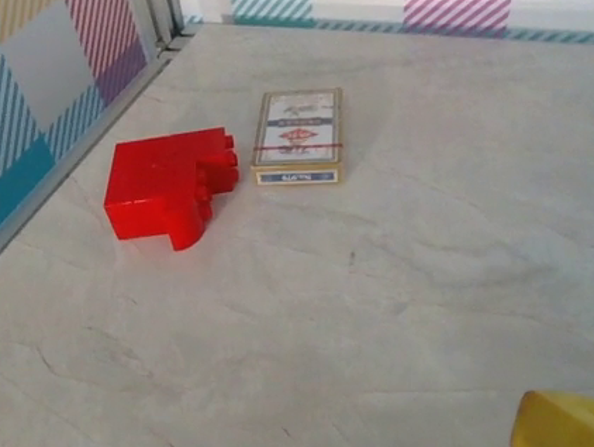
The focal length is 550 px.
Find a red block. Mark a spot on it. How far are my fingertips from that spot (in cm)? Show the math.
Where the fingertips would meet: at (234, 424), depth ~ 9.3 cm
Red block: at (168, 188), depth ~ 33.9 cm
Ahead = object depth - fingertip depth = 33.9 - 9.3 = 24.6 cm
Right of the fingertips ~ -3.9 cm
Down from the fingertips ~ -5.1 cm
Total distance = sqrt(ahead**2 + right**2 + down**2) = sqrt(24.6**2 + (-3.9)**2 + (-5.1)**2) = 25.4 cm
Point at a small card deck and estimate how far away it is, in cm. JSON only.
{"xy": [297, 136], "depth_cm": 37.7}
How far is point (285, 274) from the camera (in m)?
0.319
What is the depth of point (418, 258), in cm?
31.0
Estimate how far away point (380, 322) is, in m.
0.286
